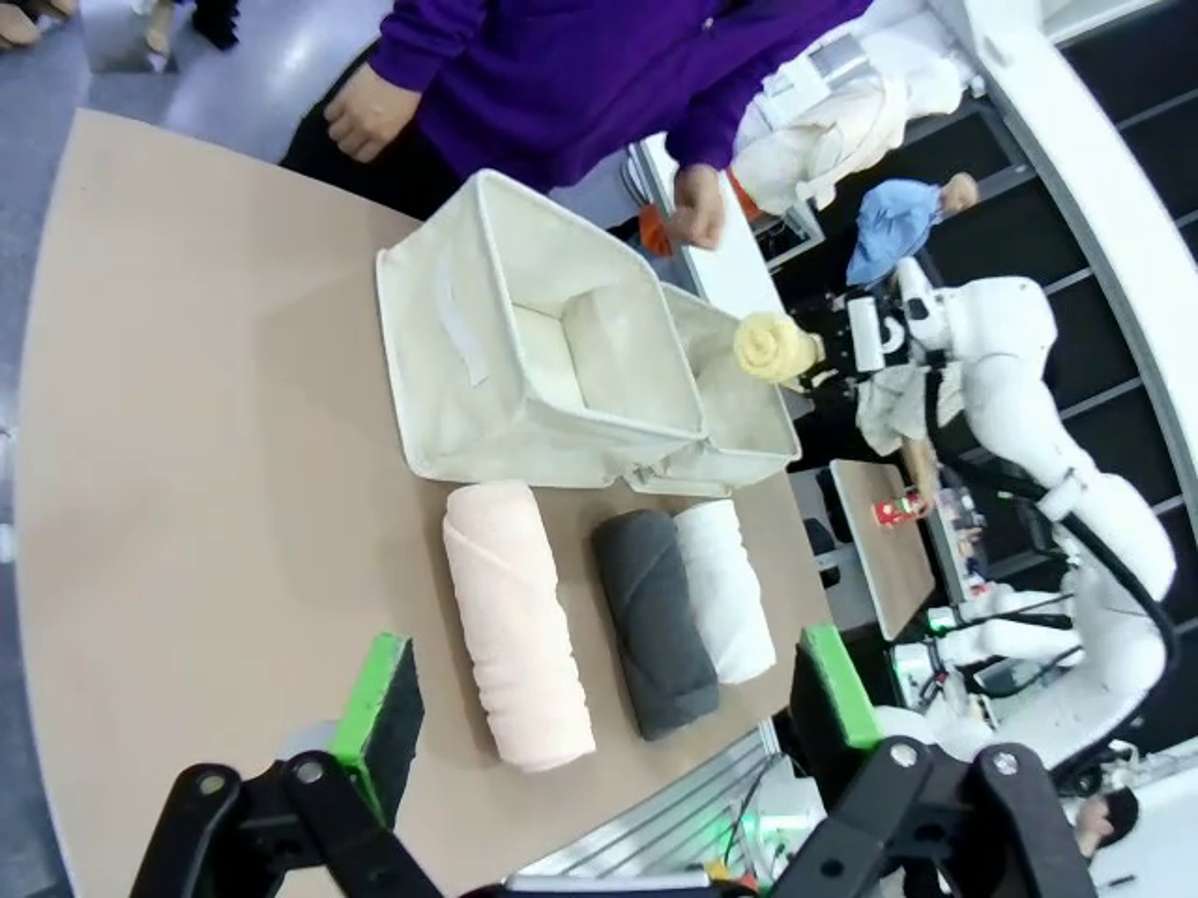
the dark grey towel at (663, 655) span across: 7.3 cm
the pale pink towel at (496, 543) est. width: 7.5 cm
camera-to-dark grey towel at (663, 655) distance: 60.6 cm
